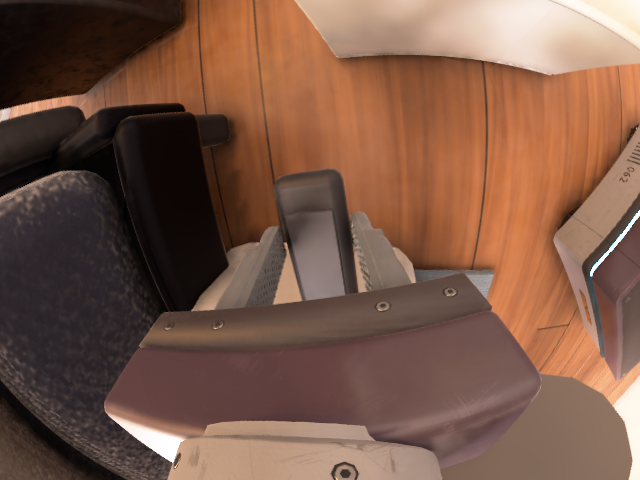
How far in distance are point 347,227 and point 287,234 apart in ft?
0.144

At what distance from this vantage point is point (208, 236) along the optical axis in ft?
1.132

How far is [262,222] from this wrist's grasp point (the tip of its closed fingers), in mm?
342

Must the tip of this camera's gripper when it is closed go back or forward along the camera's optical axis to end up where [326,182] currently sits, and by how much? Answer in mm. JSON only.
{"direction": "back", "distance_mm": 28}

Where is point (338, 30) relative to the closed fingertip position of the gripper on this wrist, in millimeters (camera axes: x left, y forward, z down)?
(-23, 31, -236)

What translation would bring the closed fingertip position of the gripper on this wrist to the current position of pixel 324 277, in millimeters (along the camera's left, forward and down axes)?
(-5, 0, 32)

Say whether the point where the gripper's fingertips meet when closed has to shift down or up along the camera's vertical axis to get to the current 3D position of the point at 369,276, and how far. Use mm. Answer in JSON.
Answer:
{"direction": "down", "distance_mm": 20}

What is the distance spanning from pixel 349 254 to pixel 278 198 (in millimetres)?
64

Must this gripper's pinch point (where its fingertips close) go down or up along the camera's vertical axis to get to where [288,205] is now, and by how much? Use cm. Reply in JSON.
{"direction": "up", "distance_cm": 1.9}

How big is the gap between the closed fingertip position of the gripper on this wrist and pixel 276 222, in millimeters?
325

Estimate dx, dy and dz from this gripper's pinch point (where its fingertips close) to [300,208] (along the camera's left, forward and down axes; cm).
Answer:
(1.1, -1.7, -1.7)

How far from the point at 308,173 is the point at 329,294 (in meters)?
0.093

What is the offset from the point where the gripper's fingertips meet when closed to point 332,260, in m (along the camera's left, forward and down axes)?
(-0.011, -0.008, 0.019)

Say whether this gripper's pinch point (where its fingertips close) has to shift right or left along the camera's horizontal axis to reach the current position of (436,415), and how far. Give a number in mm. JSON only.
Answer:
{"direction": "right", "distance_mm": 23}

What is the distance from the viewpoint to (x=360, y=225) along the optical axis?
0.153m

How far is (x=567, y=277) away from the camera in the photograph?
15.15 inches

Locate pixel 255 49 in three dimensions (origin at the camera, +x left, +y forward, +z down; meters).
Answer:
(0.117, 0.353, -0.346)

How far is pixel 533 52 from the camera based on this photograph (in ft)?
0.583

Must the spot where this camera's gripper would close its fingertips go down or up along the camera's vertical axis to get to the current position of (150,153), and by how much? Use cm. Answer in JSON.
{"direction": "up", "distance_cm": 9.4}

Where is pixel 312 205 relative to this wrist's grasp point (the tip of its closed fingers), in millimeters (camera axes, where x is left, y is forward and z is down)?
(3, -20, -19)
